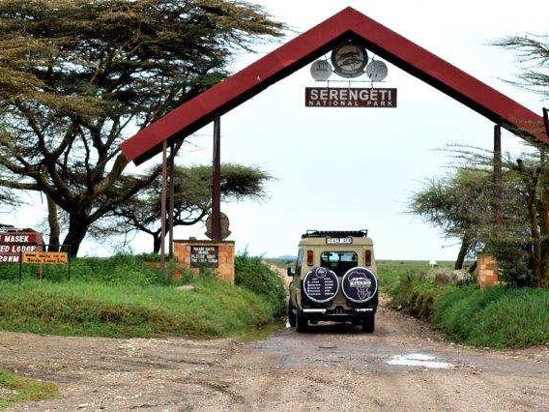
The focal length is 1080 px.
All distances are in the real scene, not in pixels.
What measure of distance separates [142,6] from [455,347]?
1968 centimetres

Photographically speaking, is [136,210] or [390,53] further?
[136,210]

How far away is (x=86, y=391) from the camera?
1415 centimetres

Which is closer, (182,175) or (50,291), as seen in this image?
(50,291)

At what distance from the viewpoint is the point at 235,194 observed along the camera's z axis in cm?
5336

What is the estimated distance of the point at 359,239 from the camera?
2527 cm

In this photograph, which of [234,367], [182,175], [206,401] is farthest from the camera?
[182,175]

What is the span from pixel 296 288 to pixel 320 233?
1.55 metres

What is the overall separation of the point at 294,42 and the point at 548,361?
1298 cm

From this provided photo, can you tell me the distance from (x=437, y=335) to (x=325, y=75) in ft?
26.1

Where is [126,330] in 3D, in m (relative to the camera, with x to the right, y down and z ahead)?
(-2.94, 2.46, 21.35)

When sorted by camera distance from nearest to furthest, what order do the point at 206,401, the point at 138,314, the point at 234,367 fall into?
the point at 206,401
the point at 234,367
the point at 138,314

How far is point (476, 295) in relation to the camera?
25.5 metres

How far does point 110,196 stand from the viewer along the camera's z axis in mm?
45151

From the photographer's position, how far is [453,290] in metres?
29.6

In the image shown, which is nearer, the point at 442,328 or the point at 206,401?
the point at 206,401

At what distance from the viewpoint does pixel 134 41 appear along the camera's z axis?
1435 inches

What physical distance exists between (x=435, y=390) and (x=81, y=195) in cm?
2623

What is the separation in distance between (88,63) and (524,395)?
24.8 metres

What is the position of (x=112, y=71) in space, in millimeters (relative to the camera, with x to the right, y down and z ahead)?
(-5669, -4722, 37703)

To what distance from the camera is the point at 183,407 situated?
12.6 metres

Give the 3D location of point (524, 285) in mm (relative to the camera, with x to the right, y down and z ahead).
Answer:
(5693, 1817, 24455)

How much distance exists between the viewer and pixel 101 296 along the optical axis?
891 inches
